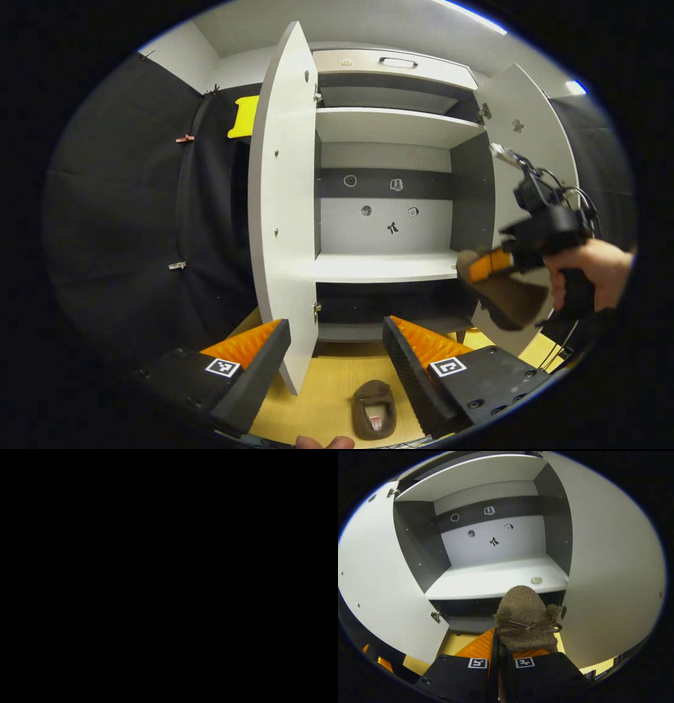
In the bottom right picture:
Say the depth of the small round disc at (536,580). Tell me briefly.
It's about 323 millimetres away.
is the spot at (471,636) more distant from the lens than the fuzzy brown slipper at (524,615)
Reply YES or NO.
YES
Any idea how far the small round disc at (536,580) is from the fuzzy brown slipper at (524,615)? Tell me briefly.
Best guess: 213 millimetres.
For the spot at (551,634) and the spot at (569,598), which is farther from the camera? Tell me briefly.
The spot at (569,598) is deeper.
is the camera less than 600 millimetres away from the spot at (458,626)
Reply YES or NO.
YES
Q: distance between the spot at (425,532) and the spot at (518,558)? Tell me briefly.
Around 445 millimetres, point to point.
The spot at (425,532) and the spot at (518,558): how much farther off is the second one? Tell me briefly.
176 millimetres.
What's the depth to the spot at (408,567)? Tell me briefly.
Approximately 257 millimetres.
